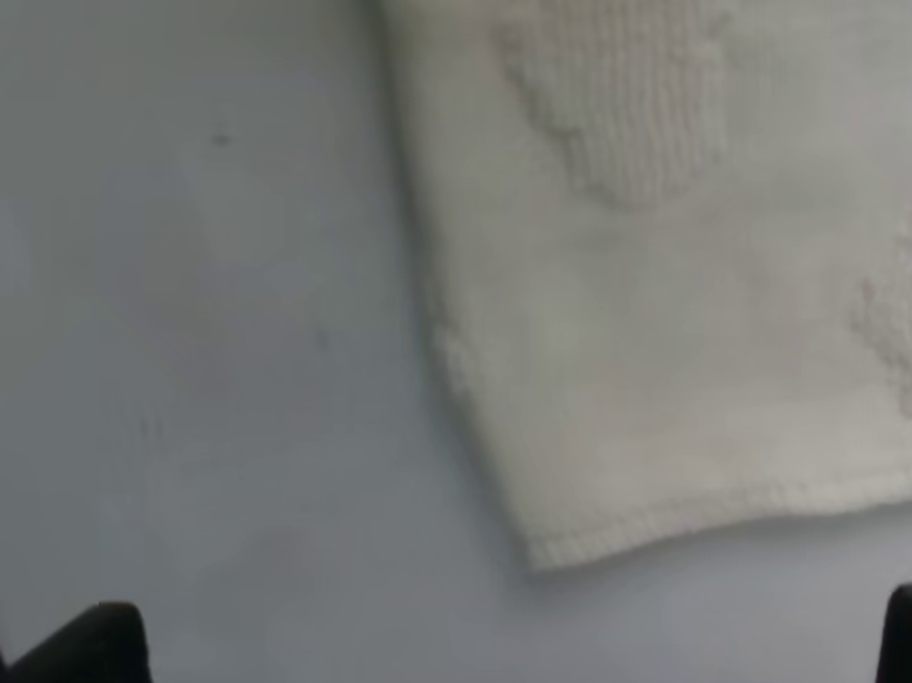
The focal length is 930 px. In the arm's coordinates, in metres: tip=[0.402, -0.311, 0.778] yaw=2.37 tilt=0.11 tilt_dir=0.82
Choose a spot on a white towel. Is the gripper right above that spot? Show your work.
White towel: at (704, 208)
Where the gripper would land: (519, 478)
Error right in the image ≈ 0.027 m
Error up in the image ≈ 0.041 m
Image right, in the arm's axes = (cos(yaw), sin(yaw)) = (cos(2.37), sin(2.37)) = (-0.717, 0.697)
Image up, in the arm's axes = (-sin(yaw), cos(yaw)) = (-0.697, -0.717)
Move = error right · image right + error up · image up = 0.027 · (-0.717, 0.697) + 0.041 · (-0.697, -0.717) = (-0.048, -0.011) m
Target = tip + move = (0.402, -0.311) + (-0.048, -0.011) = (0.354, -0.322) m
Length of the move = √((-0.048)² + (-0.011)²) = 0.049 m
Lined up (within 0.02 m)? 0.049 ≥ 0.02, so no
